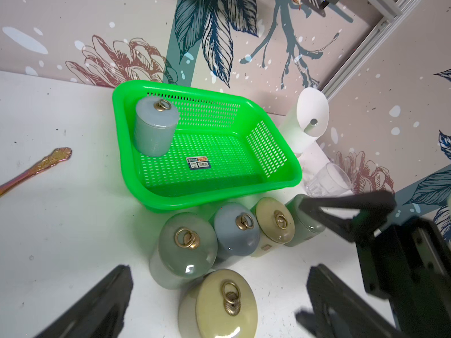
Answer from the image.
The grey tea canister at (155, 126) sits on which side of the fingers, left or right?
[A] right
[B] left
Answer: B
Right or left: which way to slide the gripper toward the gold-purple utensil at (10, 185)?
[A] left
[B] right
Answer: A
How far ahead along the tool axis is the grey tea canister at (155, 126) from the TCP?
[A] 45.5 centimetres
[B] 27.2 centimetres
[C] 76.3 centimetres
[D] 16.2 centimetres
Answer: B
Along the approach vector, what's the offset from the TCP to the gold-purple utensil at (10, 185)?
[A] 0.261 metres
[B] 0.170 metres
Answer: B
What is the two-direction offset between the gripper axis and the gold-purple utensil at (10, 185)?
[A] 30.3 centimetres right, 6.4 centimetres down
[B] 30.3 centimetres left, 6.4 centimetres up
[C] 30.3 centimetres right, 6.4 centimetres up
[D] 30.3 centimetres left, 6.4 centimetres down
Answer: D
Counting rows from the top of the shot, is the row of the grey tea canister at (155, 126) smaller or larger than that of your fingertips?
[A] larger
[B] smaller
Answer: B
